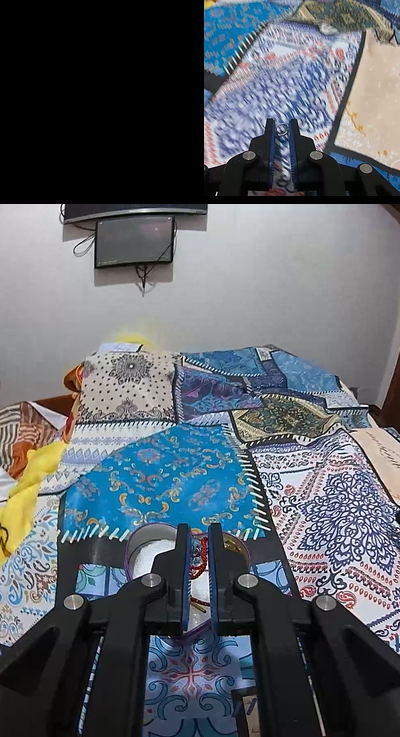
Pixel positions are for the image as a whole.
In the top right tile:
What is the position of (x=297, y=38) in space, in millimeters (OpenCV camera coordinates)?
(-6, -94, 245)

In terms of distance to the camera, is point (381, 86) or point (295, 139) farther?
point (381, 86)

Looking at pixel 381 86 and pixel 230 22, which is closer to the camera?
pixel 381 86

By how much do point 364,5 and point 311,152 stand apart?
1.388 ft

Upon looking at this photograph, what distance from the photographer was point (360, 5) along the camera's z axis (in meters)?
0.358

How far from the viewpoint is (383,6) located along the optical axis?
44.3 cm

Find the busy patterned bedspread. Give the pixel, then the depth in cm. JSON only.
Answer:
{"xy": [388, 94], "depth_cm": 19.3}

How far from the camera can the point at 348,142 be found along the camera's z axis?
14.2cm

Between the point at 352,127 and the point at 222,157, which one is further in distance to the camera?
the point at 352,127

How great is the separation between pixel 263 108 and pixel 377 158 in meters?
0.121

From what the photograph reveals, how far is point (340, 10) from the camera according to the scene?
0.339 meters

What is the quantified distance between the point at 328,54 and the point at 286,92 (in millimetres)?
70

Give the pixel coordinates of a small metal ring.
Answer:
[281,128]

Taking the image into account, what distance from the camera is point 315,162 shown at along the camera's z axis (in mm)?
76

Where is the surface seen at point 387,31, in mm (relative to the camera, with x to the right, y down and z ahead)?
(197, -140, 301)

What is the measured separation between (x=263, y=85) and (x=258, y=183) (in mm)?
108

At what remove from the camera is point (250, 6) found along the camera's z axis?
0.327 meters

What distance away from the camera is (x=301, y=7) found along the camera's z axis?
13.57 inches

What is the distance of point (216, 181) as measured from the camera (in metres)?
0.060
